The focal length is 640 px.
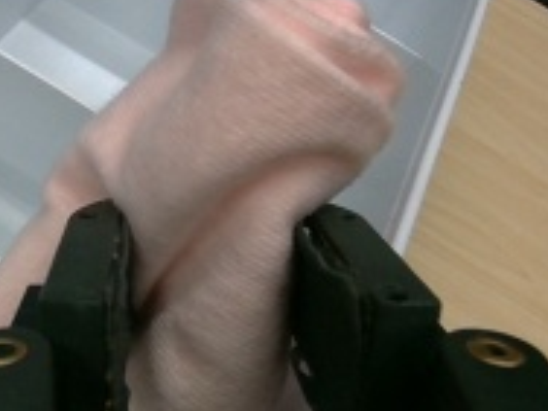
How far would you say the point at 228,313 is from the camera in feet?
0.274

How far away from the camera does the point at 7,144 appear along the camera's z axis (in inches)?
6.23

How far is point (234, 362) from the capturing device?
0.084 metres

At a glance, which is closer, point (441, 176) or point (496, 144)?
point (441, 176)

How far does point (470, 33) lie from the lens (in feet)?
0.532

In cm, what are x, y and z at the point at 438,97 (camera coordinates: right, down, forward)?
(3.7, -2.5, 15.4)

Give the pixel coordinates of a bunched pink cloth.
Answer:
(252, 112)

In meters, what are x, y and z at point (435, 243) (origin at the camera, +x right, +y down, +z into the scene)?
(0.056, 0.014, 0.240)

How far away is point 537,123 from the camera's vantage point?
0.301 meters

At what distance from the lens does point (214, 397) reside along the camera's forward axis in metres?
0.084

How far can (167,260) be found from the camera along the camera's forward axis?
88mm

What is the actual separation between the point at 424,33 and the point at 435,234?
7.3 cm

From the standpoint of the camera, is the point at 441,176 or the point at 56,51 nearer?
the point at 56,51

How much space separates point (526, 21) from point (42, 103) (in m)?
0.274

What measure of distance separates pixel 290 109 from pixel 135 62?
154mm

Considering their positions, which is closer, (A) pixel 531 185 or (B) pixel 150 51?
(B) pixel 150 51

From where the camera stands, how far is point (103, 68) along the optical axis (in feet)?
0.702
